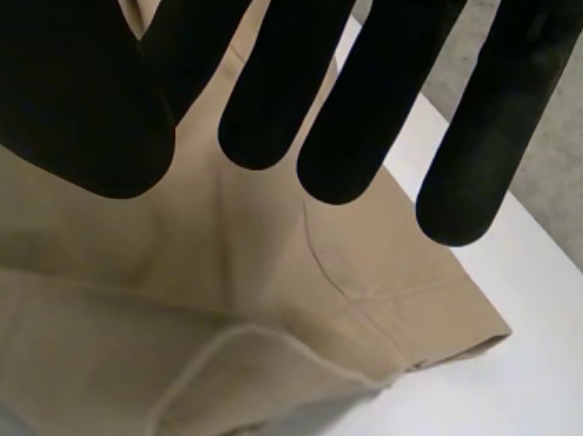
Assess if the spot at column 416, row 371 is at a larger distance from the camera than the spot at column 575, row 253. no
Please estimate how far the spot at column 573, row 386 lies from the spot at column 438, row 70. Measure in millimeters. No need to be exact. Digits only. 312
Give the range difference of the spot at column 420, row 162 relative to the spot at column 573, row 386. Measure in millimeters. No need to be exact. Digits only. 97
Between the spot at column 560, row 196 and the spot at column 365, row 351, which is further from where the shot was taken? spot at column 560, row 196
how far away is the spot at column 438, row 70 from the camera in this shot
Measure in millimeters. No need to be exact. Digits only. 586
